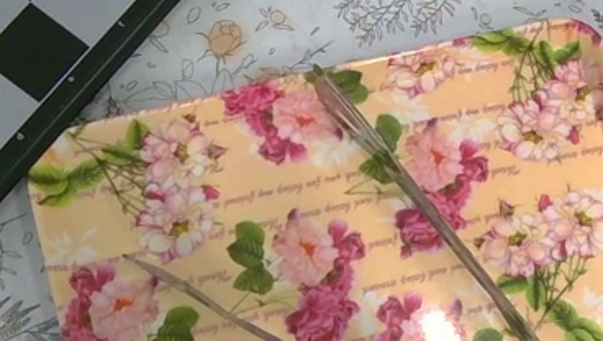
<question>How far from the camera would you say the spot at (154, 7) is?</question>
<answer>37.3 cm</answer>
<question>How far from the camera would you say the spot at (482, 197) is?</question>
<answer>35.5 cm</answer>
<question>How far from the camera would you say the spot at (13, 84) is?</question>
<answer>36.7 cm</answer>
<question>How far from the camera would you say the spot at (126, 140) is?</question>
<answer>37.1 cm</answer>
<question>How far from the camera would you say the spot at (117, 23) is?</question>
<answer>37.2 cm</answer>
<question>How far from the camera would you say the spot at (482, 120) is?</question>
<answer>36.7 cm</answer>
